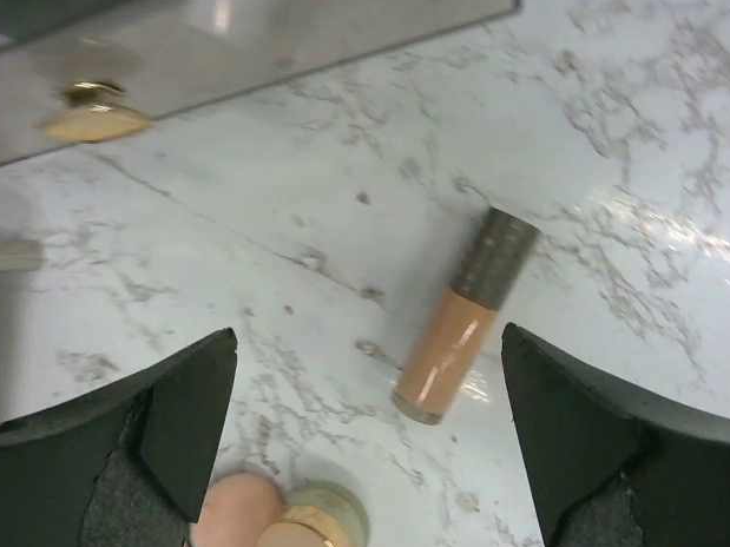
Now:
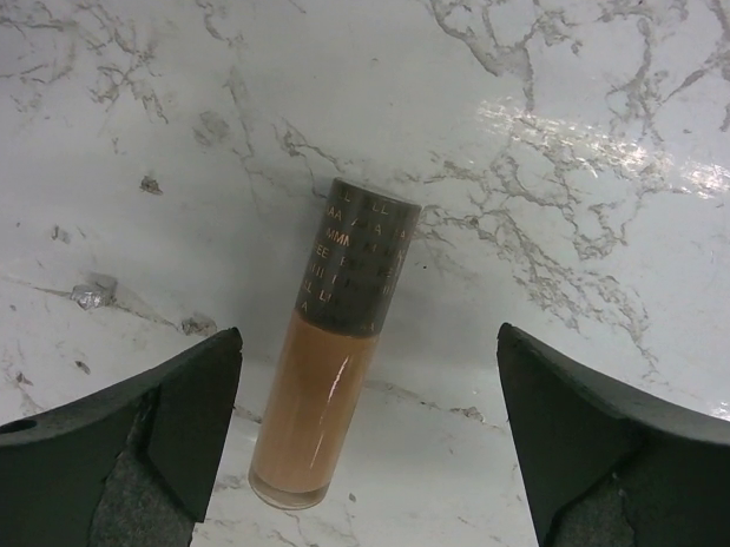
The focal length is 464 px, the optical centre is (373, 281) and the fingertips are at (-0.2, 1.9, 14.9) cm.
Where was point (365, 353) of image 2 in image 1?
[489, 321]
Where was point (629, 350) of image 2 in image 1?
[682, 361]
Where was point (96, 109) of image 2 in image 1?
[340, 148]
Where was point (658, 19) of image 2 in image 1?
[723, 133]
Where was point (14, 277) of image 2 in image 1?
[262, 244]
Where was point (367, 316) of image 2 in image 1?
[495, 297]
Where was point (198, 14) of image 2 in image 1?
[417, 101]
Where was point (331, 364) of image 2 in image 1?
[466, 323]
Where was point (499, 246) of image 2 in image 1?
[591, 270]
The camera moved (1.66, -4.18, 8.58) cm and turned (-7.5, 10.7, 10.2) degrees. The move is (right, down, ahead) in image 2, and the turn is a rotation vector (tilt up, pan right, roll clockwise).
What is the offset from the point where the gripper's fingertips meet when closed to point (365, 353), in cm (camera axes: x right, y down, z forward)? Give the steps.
Match in image 1: (489, 321)
Lens distortion: small
With the camera's turn undone = (489, 321) rotated by (7.5, -10.7, -10.2) degrees = (400, 247)
Parallax in y = 247 - 353 = -106 px
Pixels from centre = 247 - 281 = -34 px
Depth = (focal length * move down - pixels from centre * move ahead) / parallax = (464 * (-4.18) - (-34) * 8.58) / (-106) = (-1939.52 - (-291.72)) / (-106) = -1647.8 / (-106) = 15.5 cm
Right of the camera = (x - centre x) * depth / focal length = (365 - 373) * 15.5 / 464 = -0.3 cm
Down from the camera = (y - centre y) * depth / focal length = (353 - 281) * 15.5 / 464 = 2.4 cm
Offset = (right, down, depth) - fingertips = (-0.3, 2.4, 15.5) - (-0.2, 1.9, 14.9) = (-0.1, 0.5, 0.6) cm
Between the fingers? yes
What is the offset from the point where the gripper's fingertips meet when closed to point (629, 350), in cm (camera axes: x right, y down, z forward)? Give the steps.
Match in image 1: (682, 361)
Lens distortion: small
With the camera's turn undone = (682, 361) rotated by (7.5, -10.7, -10.2) degrees = (571, 252)
Parallax in y = 252 - 350 = -98 px
Pixels from centre = 252 - 281 = -29 px
Depth = (focal length * move down - pixels from centre * move ahead) / parallax = (464 * (-4.18) - (-29) * 8.58) / (-98) = (-1939.52 - (-248.82)) / (-98) = -1690.7 / (-98) = 17.3 cm
Right of the camera = (x - centre x) * depth / focal length = (629 - 373) * 17.3 / 464 = 9.5 cm
Down from the camera = (y - centre y) * depth / focal length = (350 - 281) * 17.3 / 464 = 2.6 cm
Offset = (right, down, depth) - fingertips = (9.5, 2.6, 17.3) - (-0.2, 1.9, 14.9) = (9.7, 0.7, 2.4) cm
Between the fingers? no
